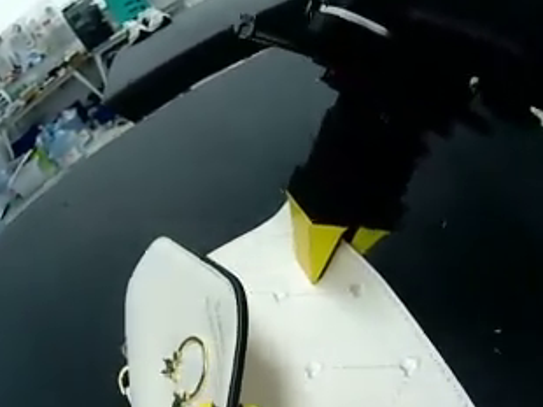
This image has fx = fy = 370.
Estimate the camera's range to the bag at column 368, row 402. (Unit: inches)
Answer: About 4.6 in.
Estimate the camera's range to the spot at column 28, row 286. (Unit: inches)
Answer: About 14.7 in.
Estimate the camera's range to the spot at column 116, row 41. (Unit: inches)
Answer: About 146.2 in.
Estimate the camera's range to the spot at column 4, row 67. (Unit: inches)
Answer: About 143.2 in.
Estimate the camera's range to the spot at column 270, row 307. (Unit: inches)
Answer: About 6.8 in.
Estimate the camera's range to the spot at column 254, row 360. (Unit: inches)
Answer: About 6.1 in.
